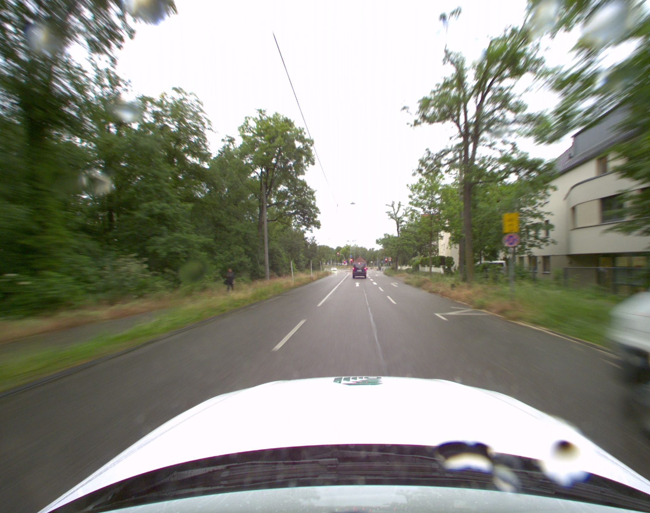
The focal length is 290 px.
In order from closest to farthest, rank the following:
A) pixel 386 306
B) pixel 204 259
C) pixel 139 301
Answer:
pixel 386 306 < pixel 139 301 < pixel 204 259

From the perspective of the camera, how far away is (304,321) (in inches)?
337

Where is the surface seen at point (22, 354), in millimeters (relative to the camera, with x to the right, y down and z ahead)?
(-5157, 1670, 5581)

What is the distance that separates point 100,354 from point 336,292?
41.2ft

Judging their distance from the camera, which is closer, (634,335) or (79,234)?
(634,335)

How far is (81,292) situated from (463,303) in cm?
1524

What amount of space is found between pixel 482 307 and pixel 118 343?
34.7ft

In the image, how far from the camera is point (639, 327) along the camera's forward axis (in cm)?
238

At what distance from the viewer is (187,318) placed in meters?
9.58

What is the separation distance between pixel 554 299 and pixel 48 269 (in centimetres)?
1859

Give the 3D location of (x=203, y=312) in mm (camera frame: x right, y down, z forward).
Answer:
(-4117, 1925, 10589)

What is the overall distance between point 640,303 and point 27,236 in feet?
58.3

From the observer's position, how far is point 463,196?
14436mm

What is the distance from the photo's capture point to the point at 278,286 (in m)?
19.8

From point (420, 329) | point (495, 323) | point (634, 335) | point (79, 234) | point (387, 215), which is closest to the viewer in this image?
point (634, 335)

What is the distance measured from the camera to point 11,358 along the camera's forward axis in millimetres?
5412

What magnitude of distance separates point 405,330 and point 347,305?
4.92 m

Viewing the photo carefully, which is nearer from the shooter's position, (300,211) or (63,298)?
(63,298)

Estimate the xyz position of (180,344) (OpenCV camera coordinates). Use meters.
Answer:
(-3.10, 1.90, 6.72)

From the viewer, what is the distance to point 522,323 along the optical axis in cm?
728

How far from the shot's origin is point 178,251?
19.4m

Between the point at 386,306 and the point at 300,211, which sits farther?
the point at 300,211

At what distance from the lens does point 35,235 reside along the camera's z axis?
12.9 m
